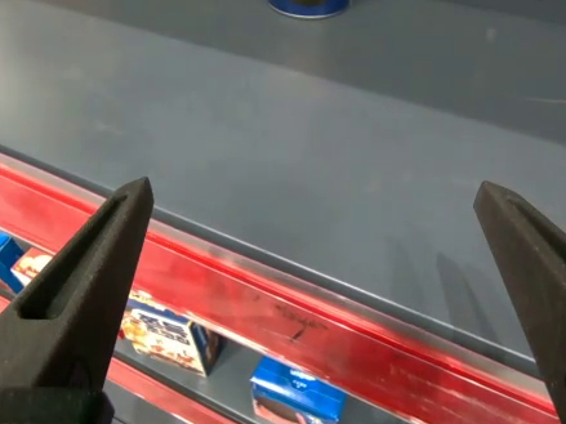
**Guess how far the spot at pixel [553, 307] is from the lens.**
8.6 cm

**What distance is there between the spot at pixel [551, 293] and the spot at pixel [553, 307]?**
0.3 cm

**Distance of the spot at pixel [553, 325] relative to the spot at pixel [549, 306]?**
0.4 cm

